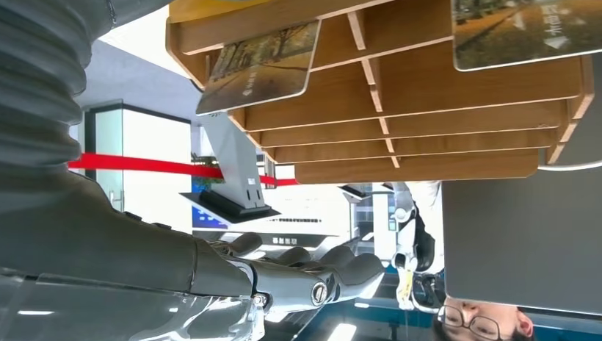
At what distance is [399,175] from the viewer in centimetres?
26.2

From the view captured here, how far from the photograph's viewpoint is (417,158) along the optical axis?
0.257 metres

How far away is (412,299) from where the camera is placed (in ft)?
6.765

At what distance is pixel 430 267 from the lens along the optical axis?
6.410 ft

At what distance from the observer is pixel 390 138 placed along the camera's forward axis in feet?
0.725

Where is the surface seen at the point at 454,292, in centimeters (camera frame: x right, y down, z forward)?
(13.0, 10.3, 26.6)

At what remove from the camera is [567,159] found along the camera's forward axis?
272 millimetres

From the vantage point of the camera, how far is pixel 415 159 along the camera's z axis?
0.257 metres

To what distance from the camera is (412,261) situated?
1.870 metres

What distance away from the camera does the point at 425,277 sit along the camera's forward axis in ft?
6.734
